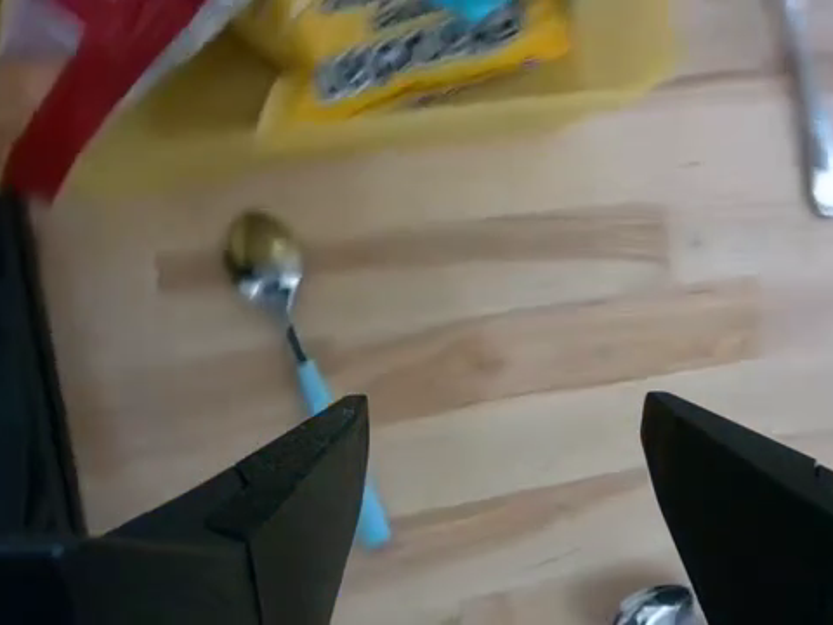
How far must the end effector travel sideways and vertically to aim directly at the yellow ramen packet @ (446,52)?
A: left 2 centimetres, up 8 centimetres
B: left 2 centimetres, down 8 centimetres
A
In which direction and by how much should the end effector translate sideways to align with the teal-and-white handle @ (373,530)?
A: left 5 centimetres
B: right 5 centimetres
A
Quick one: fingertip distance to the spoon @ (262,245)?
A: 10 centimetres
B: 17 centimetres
B
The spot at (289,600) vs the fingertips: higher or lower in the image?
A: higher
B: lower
B
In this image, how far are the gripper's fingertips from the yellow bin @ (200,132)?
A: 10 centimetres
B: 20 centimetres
B
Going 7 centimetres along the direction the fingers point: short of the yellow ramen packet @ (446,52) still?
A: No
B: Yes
B
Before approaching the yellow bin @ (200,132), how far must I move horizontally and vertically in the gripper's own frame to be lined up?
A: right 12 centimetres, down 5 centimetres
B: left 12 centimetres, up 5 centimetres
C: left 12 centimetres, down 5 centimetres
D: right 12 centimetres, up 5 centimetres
B
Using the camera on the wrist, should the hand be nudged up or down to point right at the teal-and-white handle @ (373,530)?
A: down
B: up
A
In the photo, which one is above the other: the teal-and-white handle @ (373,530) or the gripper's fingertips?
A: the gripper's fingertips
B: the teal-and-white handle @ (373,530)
A
